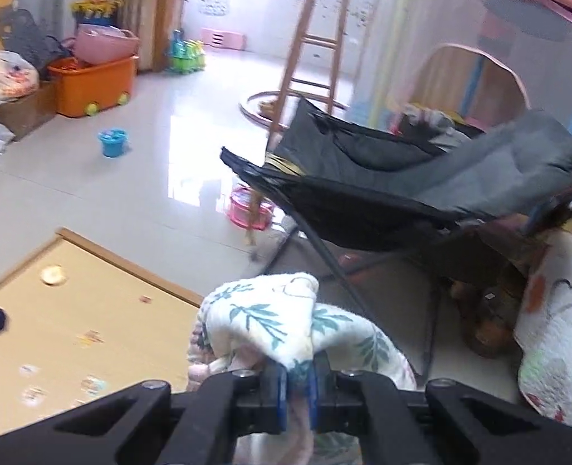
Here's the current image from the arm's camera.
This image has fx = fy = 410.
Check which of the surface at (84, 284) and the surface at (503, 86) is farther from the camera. the surface at (503, 86)
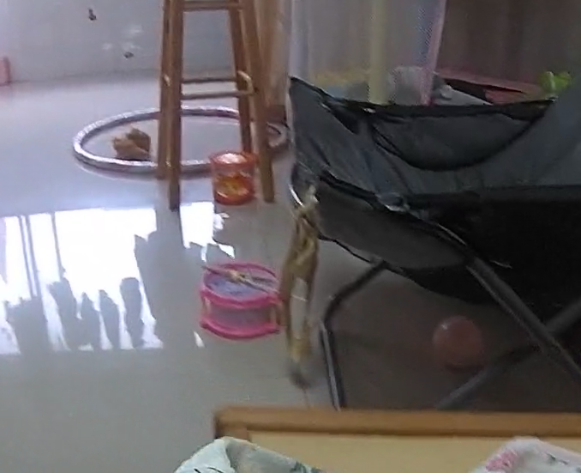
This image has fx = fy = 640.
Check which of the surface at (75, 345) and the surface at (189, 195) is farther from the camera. the surface at (189, 195)
